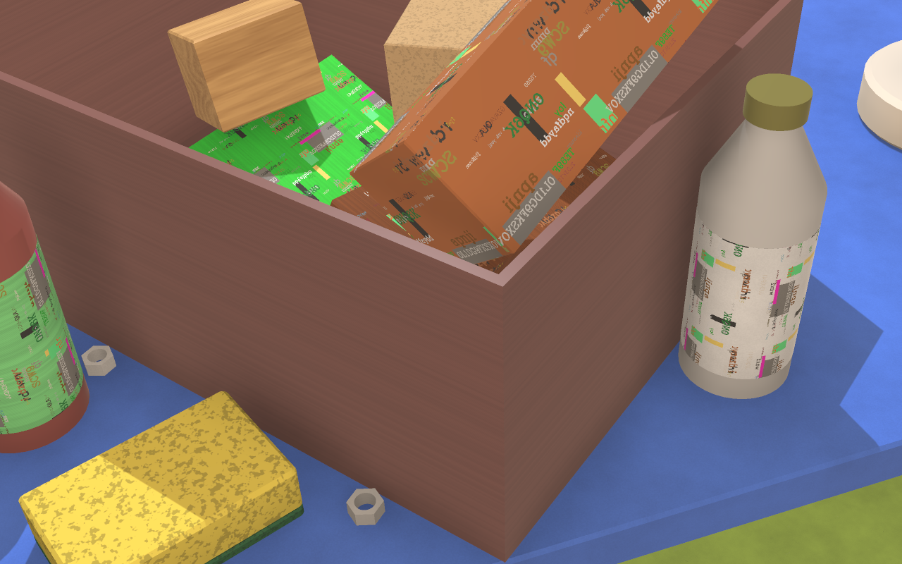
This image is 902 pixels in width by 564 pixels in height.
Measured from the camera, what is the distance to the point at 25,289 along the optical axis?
1.805 feet

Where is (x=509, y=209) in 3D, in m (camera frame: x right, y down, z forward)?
(0.024, -0.030, 0.470)

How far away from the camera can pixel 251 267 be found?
522 millimetres

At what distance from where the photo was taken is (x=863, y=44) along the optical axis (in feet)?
2.97

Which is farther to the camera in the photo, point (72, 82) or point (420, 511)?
point (72, 82)

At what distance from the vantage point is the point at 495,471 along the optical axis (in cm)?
49.6

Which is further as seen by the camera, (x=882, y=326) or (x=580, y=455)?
(x=882, y=326)

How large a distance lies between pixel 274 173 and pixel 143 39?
14.8cm

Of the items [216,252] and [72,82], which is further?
[72,82]

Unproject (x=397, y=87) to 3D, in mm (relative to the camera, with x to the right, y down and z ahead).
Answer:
(-30, -109, 634)

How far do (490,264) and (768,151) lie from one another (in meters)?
0.14

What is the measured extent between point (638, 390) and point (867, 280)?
174 millimetres

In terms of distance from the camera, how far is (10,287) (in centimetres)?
54.2

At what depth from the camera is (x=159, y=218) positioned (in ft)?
1.79

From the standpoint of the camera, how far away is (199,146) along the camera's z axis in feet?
2.27

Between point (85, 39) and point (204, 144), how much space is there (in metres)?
0.11

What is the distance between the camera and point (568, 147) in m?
0.49

